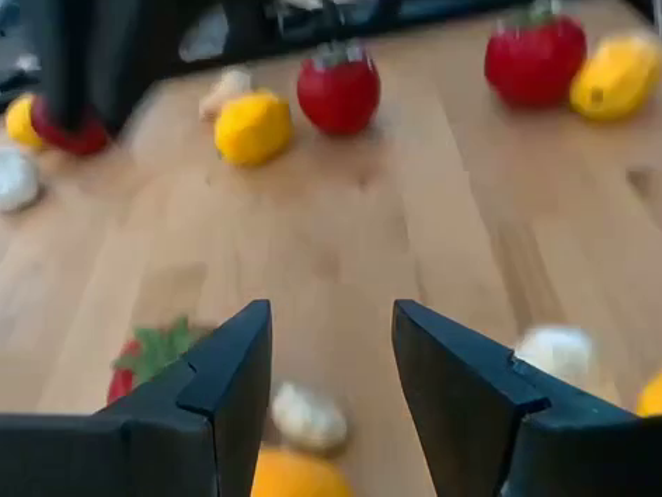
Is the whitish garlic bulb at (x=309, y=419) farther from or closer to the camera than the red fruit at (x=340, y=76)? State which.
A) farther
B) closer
B)

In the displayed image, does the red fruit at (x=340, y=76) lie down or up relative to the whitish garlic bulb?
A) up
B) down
A)

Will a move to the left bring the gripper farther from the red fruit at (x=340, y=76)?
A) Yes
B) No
A)

